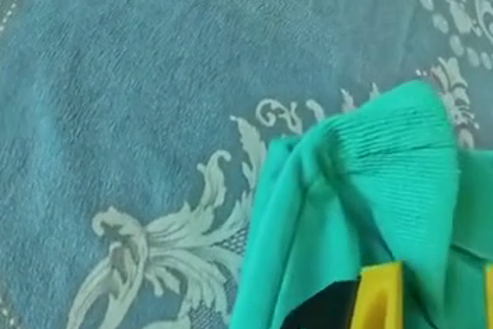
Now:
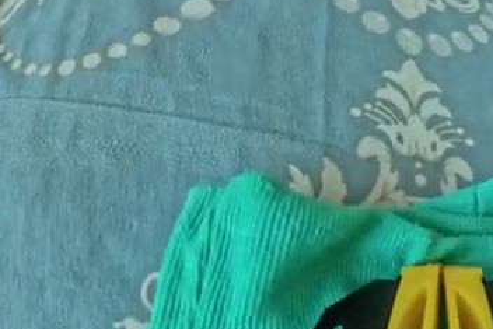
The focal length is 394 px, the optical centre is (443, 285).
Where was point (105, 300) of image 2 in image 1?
[229, 97]
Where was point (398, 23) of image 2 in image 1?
[453, 31]
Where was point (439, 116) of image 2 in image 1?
[462, 100]
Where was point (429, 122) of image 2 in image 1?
[456, 101]
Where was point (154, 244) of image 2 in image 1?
[275, 83]
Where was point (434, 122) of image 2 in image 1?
[459, 103]
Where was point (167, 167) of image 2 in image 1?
[298, 40]
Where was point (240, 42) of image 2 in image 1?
out of view
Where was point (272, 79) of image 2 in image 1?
[374, 25]
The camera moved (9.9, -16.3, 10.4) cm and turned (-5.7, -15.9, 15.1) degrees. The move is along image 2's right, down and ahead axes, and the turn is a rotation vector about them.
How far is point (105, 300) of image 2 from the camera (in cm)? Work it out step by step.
In image 1: (229, 97)
Lens distortion: too large to triangulate
Depth ≈ 22.2 cm
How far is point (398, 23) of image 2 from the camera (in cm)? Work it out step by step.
In image 1: (453, 31)
Lens distortion: too large to triangulate
Depth ≈ 39.3 cm
